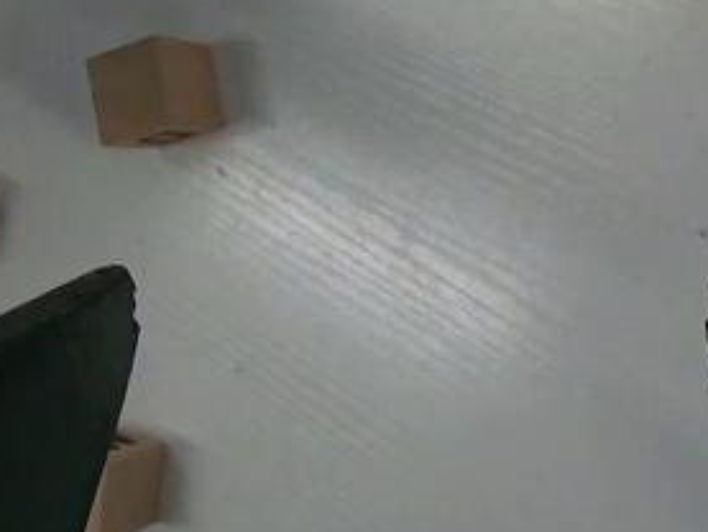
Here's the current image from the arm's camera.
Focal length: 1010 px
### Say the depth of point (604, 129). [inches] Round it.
11

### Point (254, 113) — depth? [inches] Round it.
13

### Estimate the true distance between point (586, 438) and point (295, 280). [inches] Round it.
4

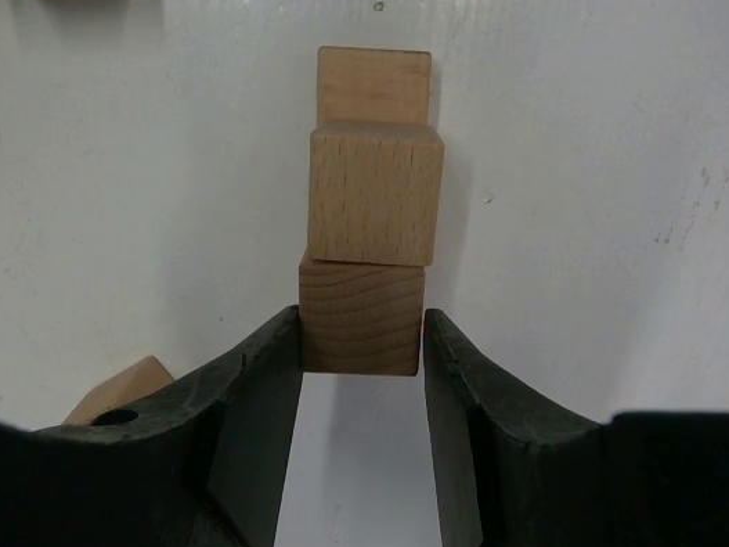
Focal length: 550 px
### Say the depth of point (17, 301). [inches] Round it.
7

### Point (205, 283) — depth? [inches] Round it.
7

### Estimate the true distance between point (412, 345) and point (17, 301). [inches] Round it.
5

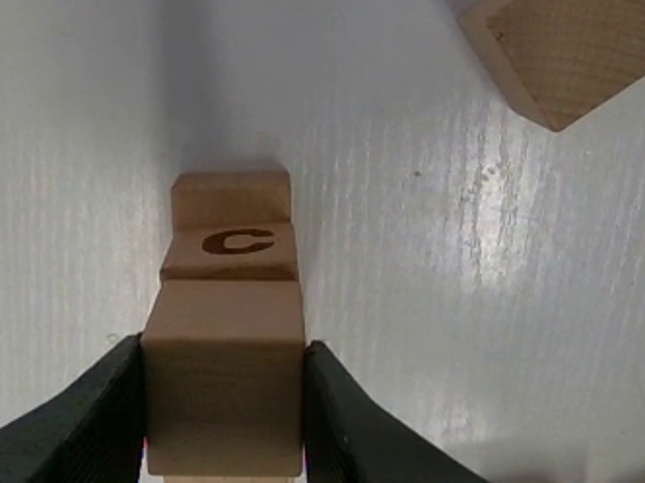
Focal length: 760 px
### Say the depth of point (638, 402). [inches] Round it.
9

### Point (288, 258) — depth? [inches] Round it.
6

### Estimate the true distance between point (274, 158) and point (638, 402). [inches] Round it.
5

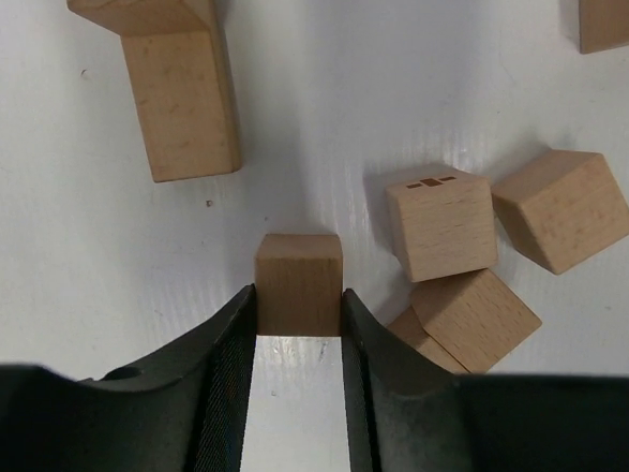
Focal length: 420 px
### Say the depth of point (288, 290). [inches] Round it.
6

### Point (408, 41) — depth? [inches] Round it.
6

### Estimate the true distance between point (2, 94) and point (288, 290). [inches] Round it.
5

